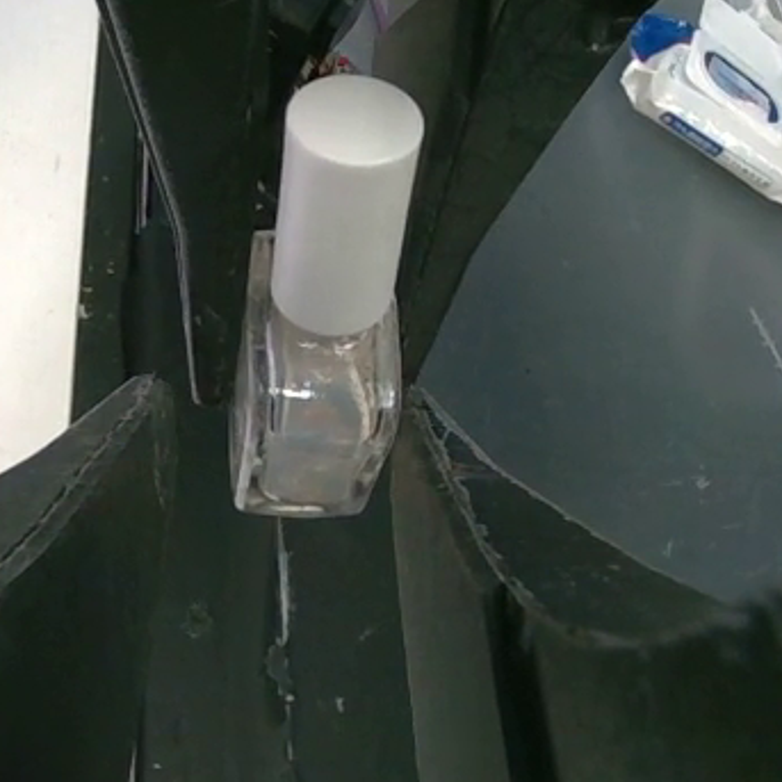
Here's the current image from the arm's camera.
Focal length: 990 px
**Question:** From this photo, how wide is the white cylindrical cap? Tell me briefly.
**Answer:** Something like 14mm.

**Question:** I need the length of the white cylindrical cap. Answer in a sentence.
**Answer:** That's around 33mm.

**Question:** Depth comparison between the bottle and the white cylindrical cap: which is farther? Answer in a sentence.
**Answer:** The bottle is more distant.

